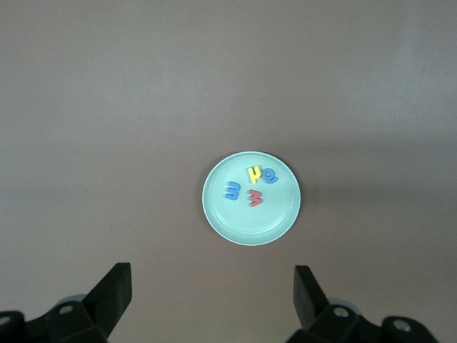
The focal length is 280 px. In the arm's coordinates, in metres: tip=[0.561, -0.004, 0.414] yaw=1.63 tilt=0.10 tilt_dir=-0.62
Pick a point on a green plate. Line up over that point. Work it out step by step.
Green plate: at (250, 218)
Going straight down, the gripper lands at: (238, 171)
Gap right in the image ≈ 0.024 m
Gap up in the image ≈ -0.102 m
Image right, in the arm's axes = (cos(yaw), sin(yaw)) = (cos(1.63), sin(1.63)) = (-0.059, 0.998)
Image up, in the arm's axes = (-sin(yaw), cos(yaw)) = (-0.998, -0.059)
Move = gap right × image right + gap up × image up = 0.024 × (-0.059, 0.998) + (-0.102) × (-0.998, -0.059) = (0.100, 0.030) m
Target = tip + move = (0.561, -0.004) + (0.100, 0.030) = (0.661, 0.026) m
Distance to move = √(0.100² + 0.030²) = 0.104 m
Lined up already (within 0.02 m)? 0.104 ≥ 0.02, so no
